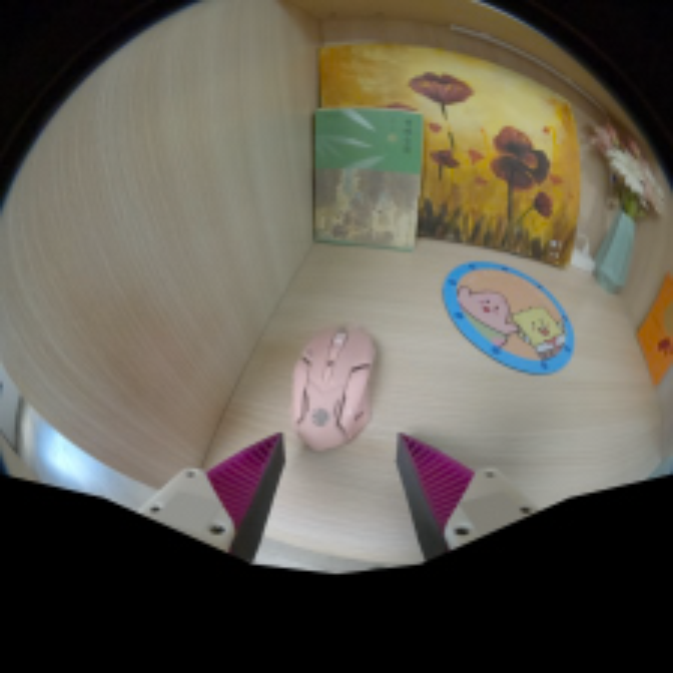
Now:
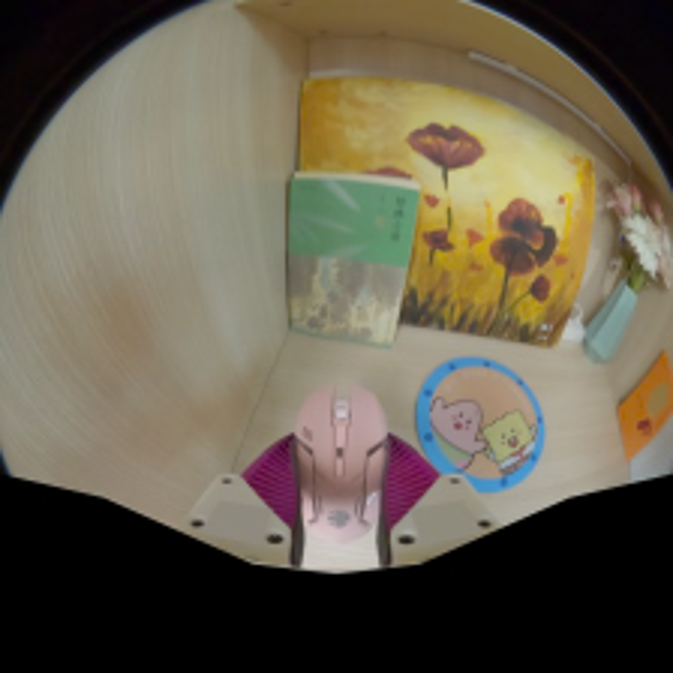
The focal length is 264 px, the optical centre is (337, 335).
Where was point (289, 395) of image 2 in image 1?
[316, 285]
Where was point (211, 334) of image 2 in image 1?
[251, 190]
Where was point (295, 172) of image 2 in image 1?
[318, 108]
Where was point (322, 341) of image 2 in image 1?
[347, 248]
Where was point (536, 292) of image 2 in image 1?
[539, 208]
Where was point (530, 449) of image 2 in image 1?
[562, 340]
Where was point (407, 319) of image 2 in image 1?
[424, 231]
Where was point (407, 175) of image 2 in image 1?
[412, 108]
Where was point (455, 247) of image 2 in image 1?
[460, 164]
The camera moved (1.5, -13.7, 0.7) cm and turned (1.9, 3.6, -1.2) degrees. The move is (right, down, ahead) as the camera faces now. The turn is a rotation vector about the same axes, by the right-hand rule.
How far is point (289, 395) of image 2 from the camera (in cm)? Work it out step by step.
Same point in image 1: (316, 285)
Lens distortion: small
Corrected for the turn = (316, 285) rotated by (-1.9, -3.6, 1.2) degrees = (300, 293)
Shift in y = 293 - 395 = -102 px
Pixels from centre = 293 - 335 = -42 px
Depth = (focal length * move down - pixels from centre * move ahead) / shift = (264 * (-13.7) - (-42) * 0.7) / (-102) = (-3616.8 - (-29.4)) / (-102) = -3587.4 / (-102) = 35.2 cm
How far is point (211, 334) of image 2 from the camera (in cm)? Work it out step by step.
Same point in image 1: (251, 190)
Lens distortion: too large to triangulate
Estimated depth ≈ 21.4 cm
